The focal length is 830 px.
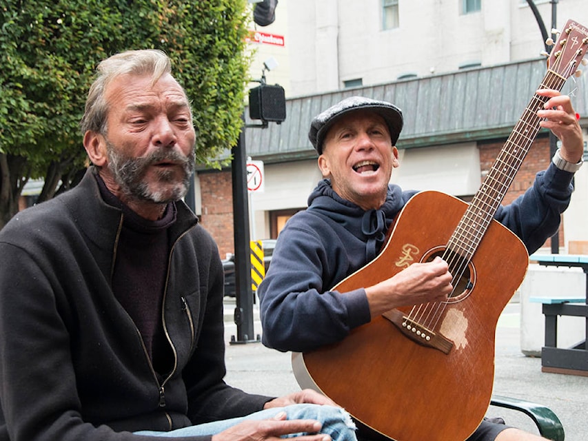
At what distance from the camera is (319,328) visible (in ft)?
8.36

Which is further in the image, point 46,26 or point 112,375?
point 46,26

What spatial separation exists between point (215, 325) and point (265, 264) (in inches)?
610

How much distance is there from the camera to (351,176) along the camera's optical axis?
293 cm

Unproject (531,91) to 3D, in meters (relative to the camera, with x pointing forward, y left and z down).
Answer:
(17.18, -4.89, -2.65)

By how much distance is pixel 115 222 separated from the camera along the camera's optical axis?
2.21 meters

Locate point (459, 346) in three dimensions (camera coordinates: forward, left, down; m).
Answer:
(2.70, -0.54, 0.41)

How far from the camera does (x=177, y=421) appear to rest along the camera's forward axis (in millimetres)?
2320

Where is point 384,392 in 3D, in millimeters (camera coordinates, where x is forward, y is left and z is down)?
(2612, -285, 539)

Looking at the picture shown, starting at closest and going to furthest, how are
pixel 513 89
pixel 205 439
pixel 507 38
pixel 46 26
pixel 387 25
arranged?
pixel 205 439 → pixel 46 26 → pixel 387 25 → pixel 507 38 → pixel 513 89

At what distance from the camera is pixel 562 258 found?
6.45 m

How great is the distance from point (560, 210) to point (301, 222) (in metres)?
0.96

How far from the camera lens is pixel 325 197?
9.75ft

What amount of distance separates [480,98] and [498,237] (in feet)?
53.1

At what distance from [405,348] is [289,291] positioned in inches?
16.4

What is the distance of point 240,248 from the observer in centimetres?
957

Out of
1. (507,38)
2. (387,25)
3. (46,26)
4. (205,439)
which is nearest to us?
(205,439)

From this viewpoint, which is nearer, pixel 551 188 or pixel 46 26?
pixel 551 188

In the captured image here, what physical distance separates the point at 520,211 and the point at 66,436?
1.87 meters

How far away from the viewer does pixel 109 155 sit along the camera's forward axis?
231 cm

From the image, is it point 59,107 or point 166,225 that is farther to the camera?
point 59,107

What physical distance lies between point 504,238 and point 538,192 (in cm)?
31

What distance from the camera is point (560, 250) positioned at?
1864 cm
